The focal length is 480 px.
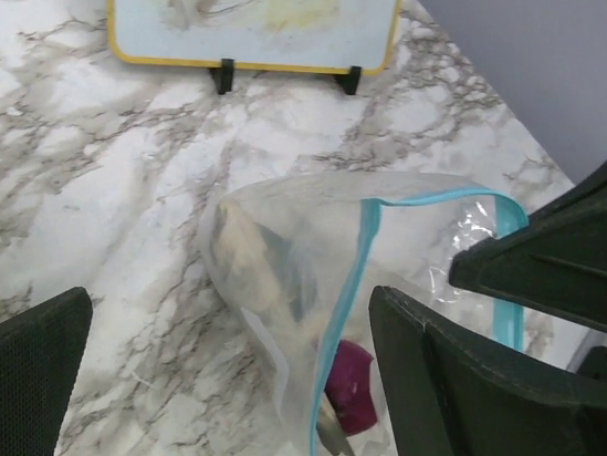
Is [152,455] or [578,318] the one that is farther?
[152,455]

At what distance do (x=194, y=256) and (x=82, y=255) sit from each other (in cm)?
9.6

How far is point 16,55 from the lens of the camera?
0.42 meters

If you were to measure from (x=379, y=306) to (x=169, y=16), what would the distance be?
1.285 feet

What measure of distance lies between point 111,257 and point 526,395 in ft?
1.25

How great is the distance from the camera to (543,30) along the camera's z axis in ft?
2.09

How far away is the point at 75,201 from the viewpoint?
0.40 m

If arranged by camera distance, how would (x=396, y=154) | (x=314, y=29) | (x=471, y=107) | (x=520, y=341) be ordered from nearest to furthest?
(x=520, y=341), (x=314, y=29), (x=396, y=154), (x=471, y=107)

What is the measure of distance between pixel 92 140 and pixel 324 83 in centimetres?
26.5

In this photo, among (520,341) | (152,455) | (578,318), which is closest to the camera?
(578,318)

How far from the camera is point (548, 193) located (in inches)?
25.42

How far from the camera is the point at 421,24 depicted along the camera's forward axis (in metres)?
0.65

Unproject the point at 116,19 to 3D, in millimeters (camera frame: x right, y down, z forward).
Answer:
(-168, -188, 417)

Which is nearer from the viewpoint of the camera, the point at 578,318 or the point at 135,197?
the point at 578,318

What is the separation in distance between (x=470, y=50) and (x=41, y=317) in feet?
2.38

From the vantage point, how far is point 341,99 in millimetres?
555

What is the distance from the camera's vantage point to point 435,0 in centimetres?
70.1

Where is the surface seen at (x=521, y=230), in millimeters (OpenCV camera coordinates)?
(96, 1, 224)

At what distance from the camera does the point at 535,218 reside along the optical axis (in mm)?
228

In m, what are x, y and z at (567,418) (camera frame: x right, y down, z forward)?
(0.032, 0.023, 0.062)

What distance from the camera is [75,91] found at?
430mm

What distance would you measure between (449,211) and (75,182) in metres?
0.40
